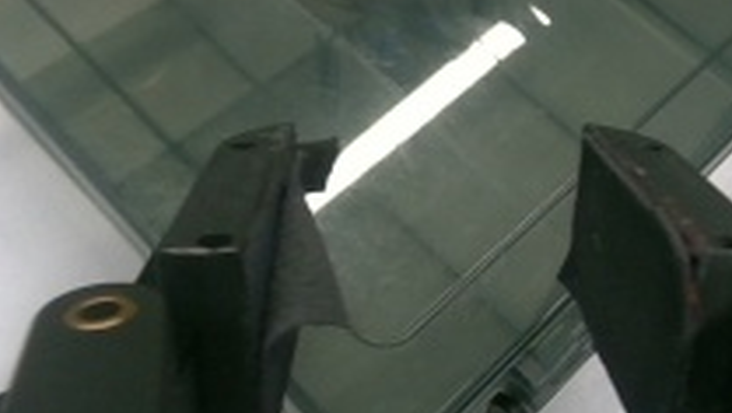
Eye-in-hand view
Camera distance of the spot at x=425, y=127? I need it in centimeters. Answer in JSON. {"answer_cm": 13.5}
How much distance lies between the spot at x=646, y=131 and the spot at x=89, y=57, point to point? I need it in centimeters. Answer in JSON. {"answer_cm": 9.8}
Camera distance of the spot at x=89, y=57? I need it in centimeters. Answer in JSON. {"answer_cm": 13.4}
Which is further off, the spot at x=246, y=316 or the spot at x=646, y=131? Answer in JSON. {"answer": "spot at x=646, y=131"}
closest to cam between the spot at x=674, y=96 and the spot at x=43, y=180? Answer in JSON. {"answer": "spot at x=674, y=96"}
